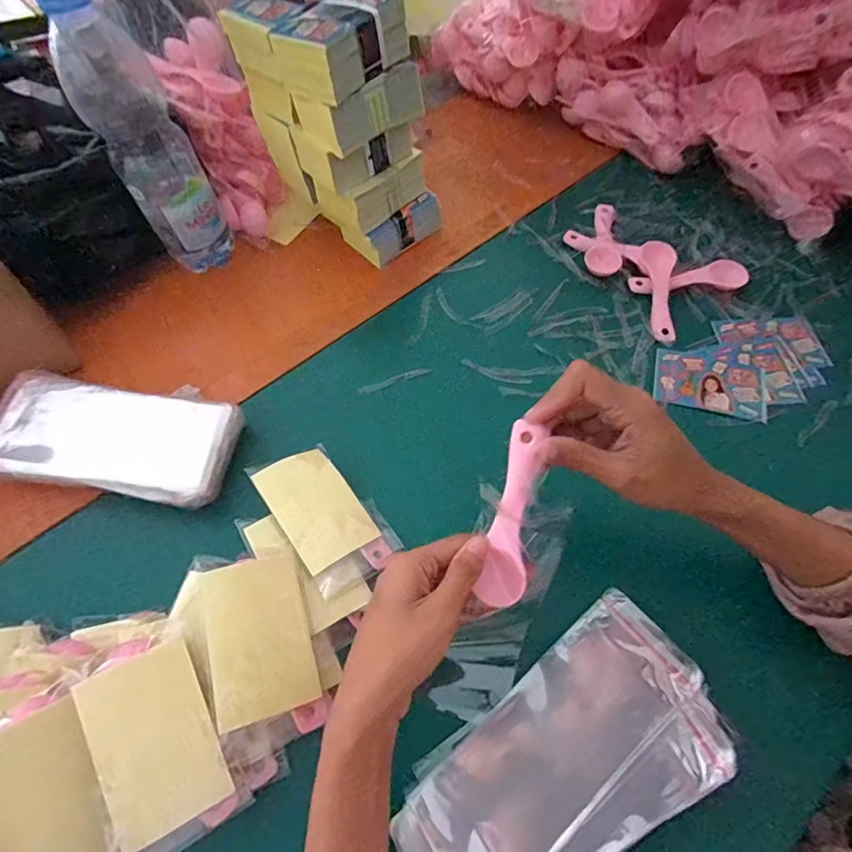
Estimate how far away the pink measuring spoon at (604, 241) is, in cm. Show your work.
Opposite edges: (599, 204), (610, 276)
Physical size parallel to the image plane: about 7.8 cm
Apparent size = sqrt((610 - 599)^2 + (276 - 204)^2) = 73 px
Focal length: about 480 px
Depth = focal length * physical size / apparent size = 480 * 7.8 / 73 = 51.3 cm
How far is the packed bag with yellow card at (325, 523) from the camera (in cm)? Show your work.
Opposite edges: (287, 457), (363, 581)
Physical size parallel to the image plane: about 11.1 cm
Apparent size = sqrt((363 - 287)^2 + (581 - 457)^2) = 145 px
Depth = focal length * physical size / apparent size = 480 * 11.1 / 145 = 36.7 cm
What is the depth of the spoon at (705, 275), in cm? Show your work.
Opposite edges: (627, 280), (749, 275)
Physical size parallel to the image plane: about 12.3 cm
Apparent size = sqrt((749 - 627)^2 + (280 - 275)^2) = 122 px
Depth = focal length * physical size / apparent size = 480 * 12.3 / 122 = 48.4 cm
